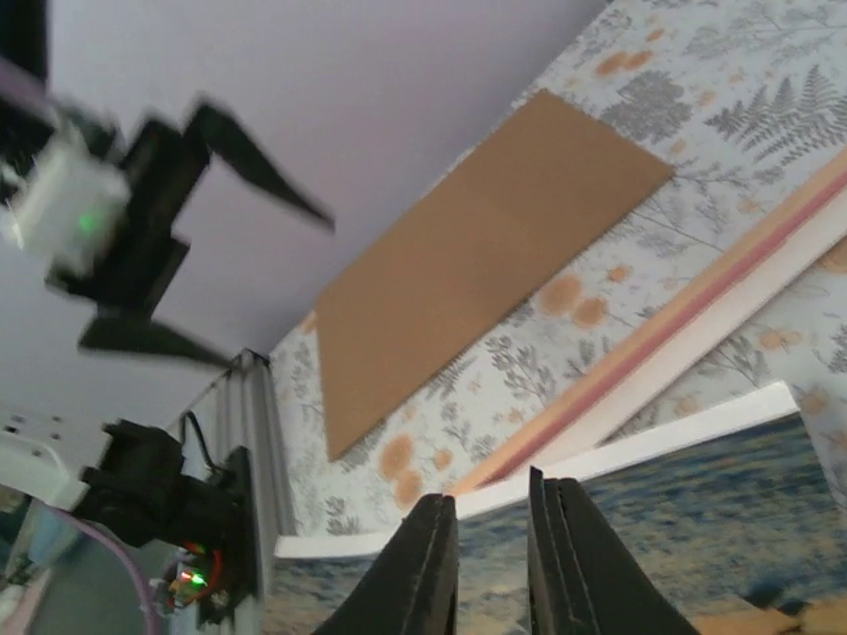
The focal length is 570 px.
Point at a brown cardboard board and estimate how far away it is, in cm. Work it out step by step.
Pixel: (557, 177)
Opposite edges: (321, 373), (610, 130)
Size in pixels = √((610 - 321)² + (373 - 130)²) = 378 px
Actual size ≈ 40.5 cm
Distance from the camera = focal length × actual size / size in pixels = 570 × 40.5 / 378 = 61.1 cm
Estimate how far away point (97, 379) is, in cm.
76.9
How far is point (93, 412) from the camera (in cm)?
78.8
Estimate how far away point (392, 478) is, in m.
0.475
